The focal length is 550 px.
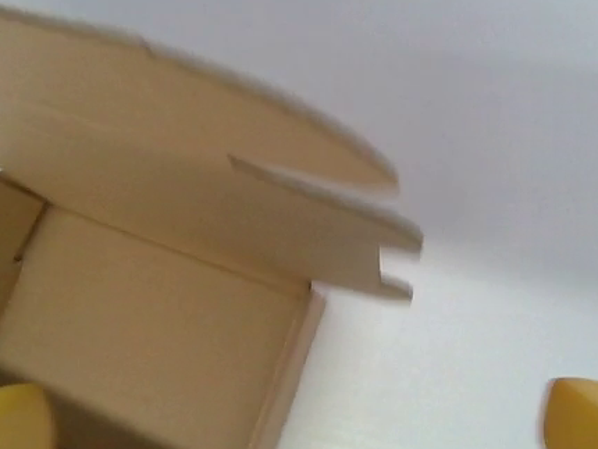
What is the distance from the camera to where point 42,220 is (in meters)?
0.27

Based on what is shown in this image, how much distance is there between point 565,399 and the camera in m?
0.09

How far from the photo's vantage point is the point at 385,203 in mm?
237

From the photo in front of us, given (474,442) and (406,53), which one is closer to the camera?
(474,442)

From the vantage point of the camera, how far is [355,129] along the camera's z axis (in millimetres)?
247

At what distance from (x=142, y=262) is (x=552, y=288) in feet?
0.58

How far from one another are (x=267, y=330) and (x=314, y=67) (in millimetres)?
125

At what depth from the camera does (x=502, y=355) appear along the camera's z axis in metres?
0.21

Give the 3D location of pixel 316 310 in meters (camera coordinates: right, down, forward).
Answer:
(0.007, 0.036, 0.231)

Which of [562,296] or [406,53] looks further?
[406,53]

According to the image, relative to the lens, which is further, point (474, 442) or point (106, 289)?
point (106, 289)

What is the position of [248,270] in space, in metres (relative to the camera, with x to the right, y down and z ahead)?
(-0.022, 0.020, 0.237)

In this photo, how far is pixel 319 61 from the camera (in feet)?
0.85

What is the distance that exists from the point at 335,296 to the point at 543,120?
0.383ft

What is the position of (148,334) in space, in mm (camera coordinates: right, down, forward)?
(-67, 49, 242)

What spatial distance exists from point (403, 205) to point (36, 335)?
0.18m

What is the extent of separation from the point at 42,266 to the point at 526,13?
0.841 ft

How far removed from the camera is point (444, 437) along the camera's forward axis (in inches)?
8.30

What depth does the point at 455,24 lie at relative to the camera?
0.25 m

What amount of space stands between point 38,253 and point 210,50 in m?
0.13

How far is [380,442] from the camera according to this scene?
21.4 centimetres
